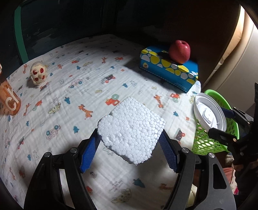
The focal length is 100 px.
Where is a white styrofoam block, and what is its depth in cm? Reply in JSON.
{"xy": [131, 131], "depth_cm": 9.7}
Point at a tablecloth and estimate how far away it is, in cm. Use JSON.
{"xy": [81, 90], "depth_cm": 28.0}
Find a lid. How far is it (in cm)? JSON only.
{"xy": [210, 113], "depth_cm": 14.7}
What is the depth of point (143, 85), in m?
0.332
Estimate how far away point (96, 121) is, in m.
0.233
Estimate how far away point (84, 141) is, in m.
0.085
